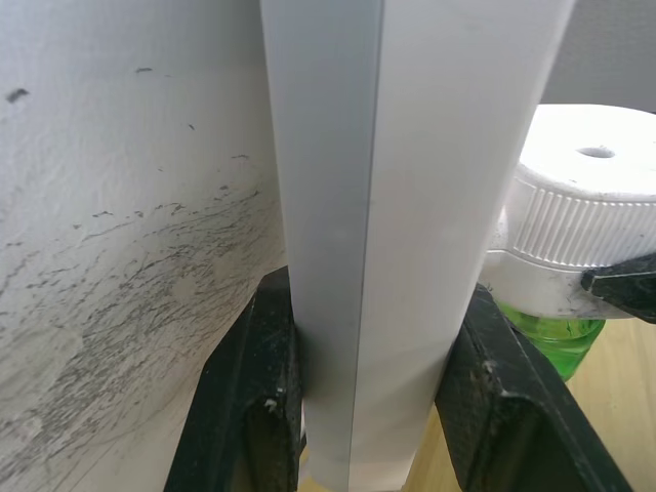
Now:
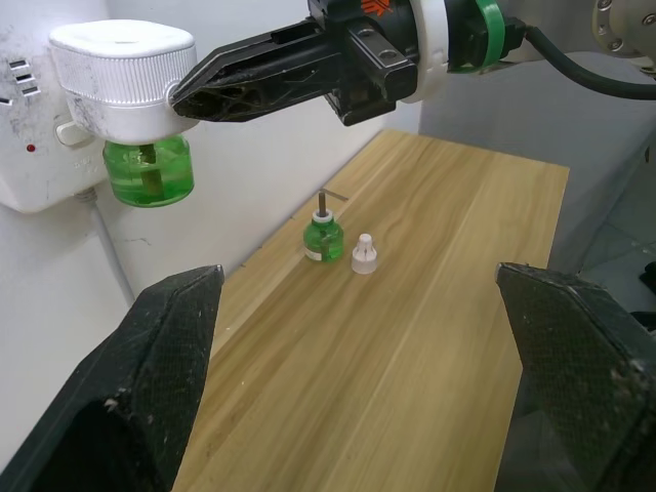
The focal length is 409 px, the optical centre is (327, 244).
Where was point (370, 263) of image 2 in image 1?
hidden
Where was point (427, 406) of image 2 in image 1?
out of view
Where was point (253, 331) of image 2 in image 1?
out of view
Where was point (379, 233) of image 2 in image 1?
hidden
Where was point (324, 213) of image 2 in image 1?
hidden
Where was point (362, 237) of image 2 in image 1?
hidden
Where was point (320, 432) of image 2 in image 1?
out of view
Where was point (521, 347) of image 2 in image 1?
on the gripper
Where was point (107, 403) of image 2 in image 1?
on the gripper
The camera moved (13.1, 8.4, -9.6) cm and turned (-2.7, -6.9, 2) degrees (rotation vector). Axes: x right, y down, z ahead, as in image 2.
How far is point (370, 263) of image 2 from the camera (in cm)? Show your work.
In image 1: hidden, so can't triangulate
Depth: about 42.1 cm
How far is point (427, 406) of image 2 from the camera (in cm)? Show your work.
In image 1: out of view, so can't triangulate
Depth: about 31.9 cm
